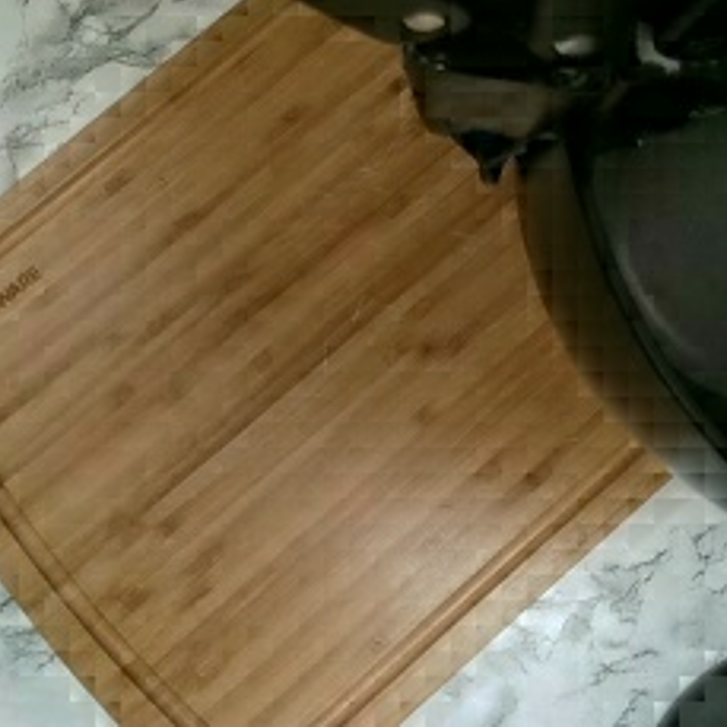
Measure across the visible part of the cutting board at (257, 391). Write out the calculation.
Actual size ≈ 29.6 cm
Opposite edges: (62, 151), (472, 656)
Apparent size = √((472 − 62)² + (656 − 151)²) = 650 px
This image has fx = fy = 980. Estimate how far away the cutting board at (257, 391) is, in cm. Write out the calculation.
Distance = focal length × actual size ÷ apparent size = 980 × 29.6 ÷ 650 = 44.6 cm
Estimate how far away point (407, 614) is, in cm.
41.4
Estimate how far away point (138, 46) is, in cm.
47.5
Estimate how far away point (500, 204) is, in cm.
44.2
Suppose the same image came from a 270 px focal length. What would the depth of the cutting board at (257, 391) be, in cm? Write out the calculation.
Distance = focal length × actual size ÷ apparent size = 270 × 29.6 ÷ 650 = 12.3 cm
